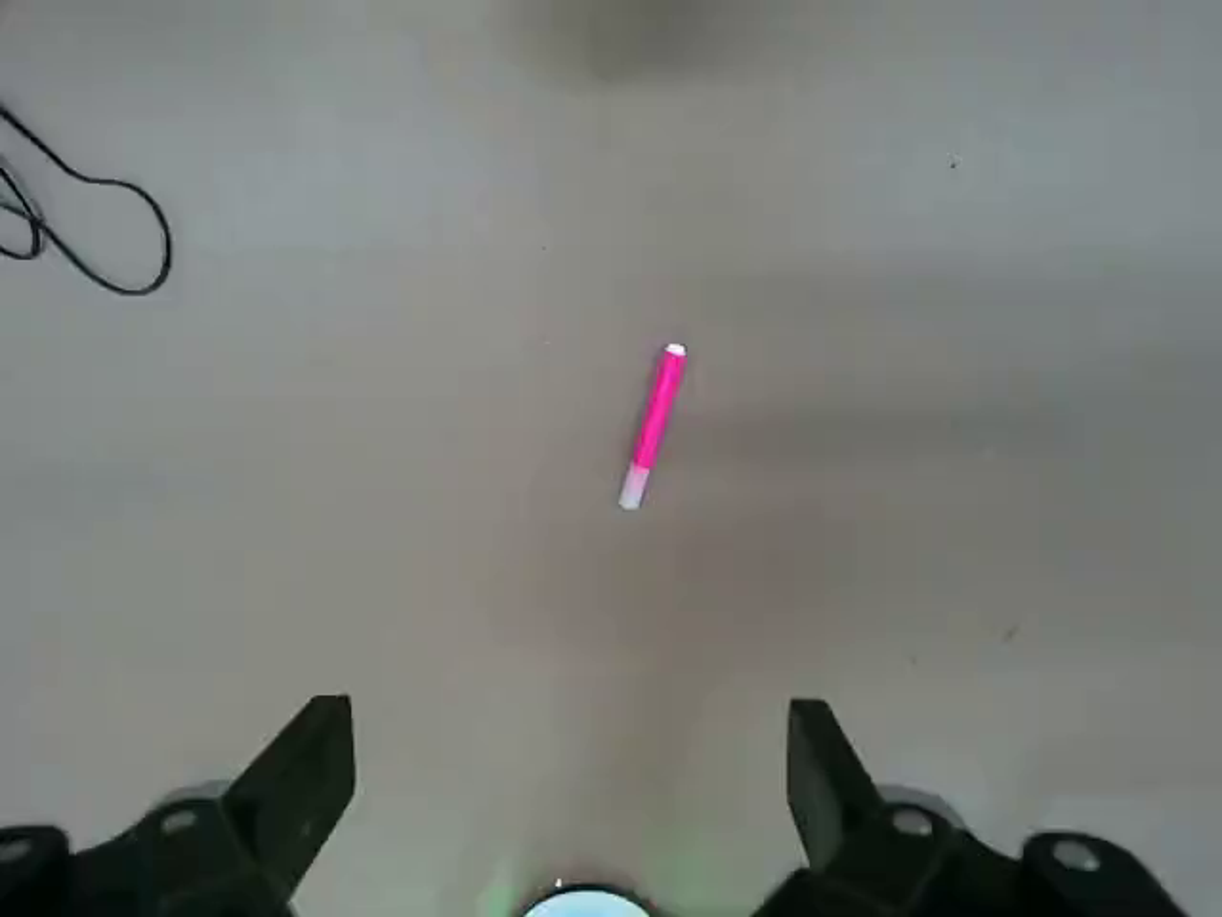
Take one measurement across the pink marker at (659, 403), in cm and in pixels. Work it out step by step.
Actual size ≈ 13.2 cm
Opposite edges: (629, 508), (677, 345)
Apparent size = √((677 - 629)² + (508 - 345)²) = 170 px
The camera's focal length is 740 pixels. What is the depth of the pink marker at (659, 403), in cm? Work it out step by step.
Distance = focal length × actual size / apparent size = 740 × 13.2 / 170 = 57.5 cm
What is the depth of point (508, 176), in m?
0.516
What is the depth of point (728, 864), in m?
0.706
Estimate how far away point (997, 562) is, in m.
0.624
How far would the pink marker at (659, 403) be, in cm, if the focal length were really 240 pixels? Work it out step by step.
Distance = focal length × actual size / apparent size = 240 × 13.2 / 170 = 18.6 cm
